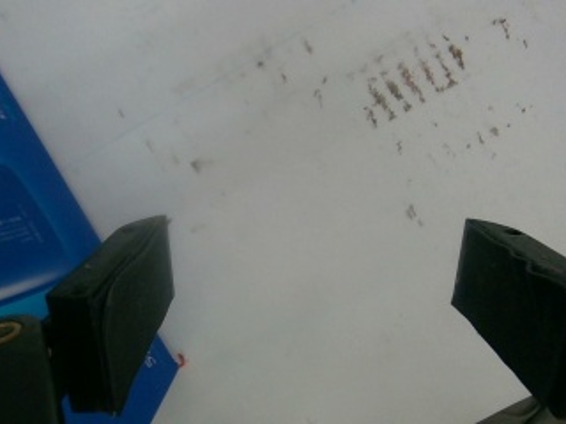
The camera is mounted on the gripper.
- the point at (96, 278) camera distance: 6.9 cm.
- the point at (23, 23) distance from viewpoint: 23.3 cm.
- the point at (494, 85) depth (from camera): 24.9 cm.
